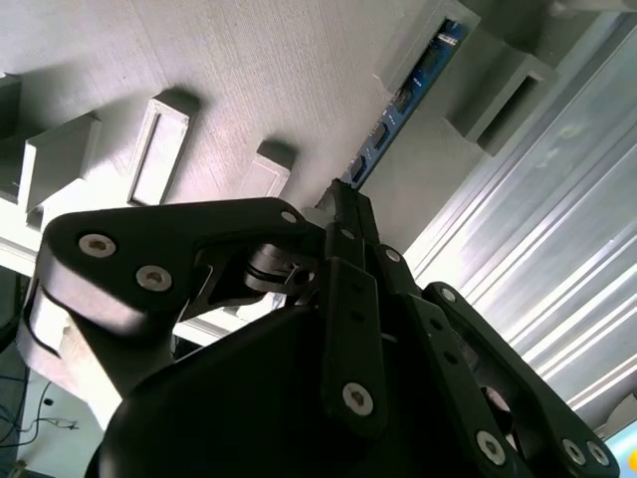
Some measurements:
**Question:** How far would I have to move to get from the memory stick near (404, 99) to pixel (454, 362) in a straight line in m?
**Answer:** 0.098 m.

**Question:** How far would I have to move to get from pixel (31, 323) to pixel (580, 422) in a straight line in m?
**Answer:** 0.126 m.

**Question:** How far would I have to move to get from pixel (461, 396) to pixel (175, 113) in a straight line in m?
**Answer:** 0.145 m.

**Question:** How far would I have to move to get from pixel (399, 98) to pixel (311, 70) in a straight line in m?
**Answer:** 0.038 m.

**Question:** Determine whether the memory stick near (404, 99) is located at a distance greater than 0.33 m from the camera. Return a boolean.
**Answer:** False

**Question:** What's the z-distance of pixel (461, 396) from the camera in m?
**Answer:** 0.076 m.

